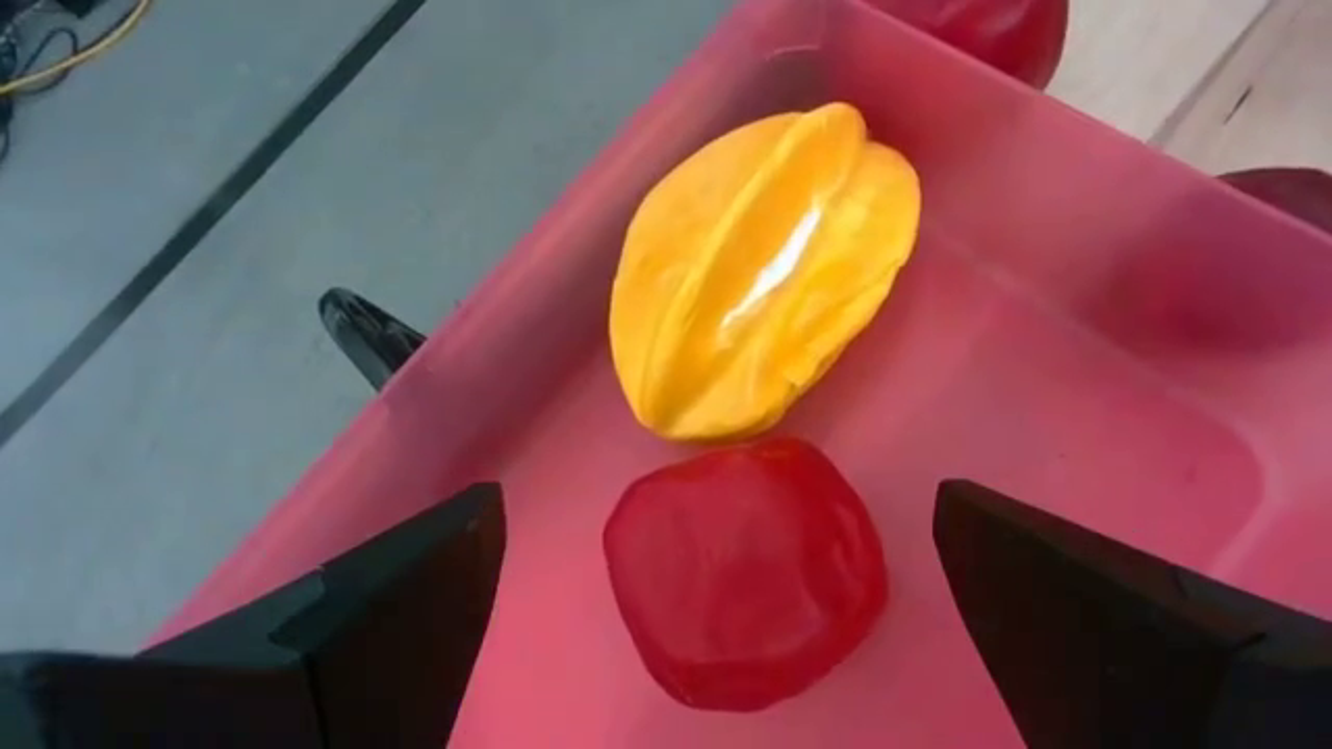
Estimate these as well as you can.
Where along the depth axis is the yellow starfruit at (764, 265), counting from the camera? 16.4 centimetres
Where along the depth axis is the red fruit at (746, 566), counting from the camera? 13.8 centimetres
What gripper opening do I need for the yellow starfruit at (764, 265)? 9.3 centimetres
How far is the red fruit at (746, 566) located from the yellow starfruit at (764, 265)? 7.1 centimetres
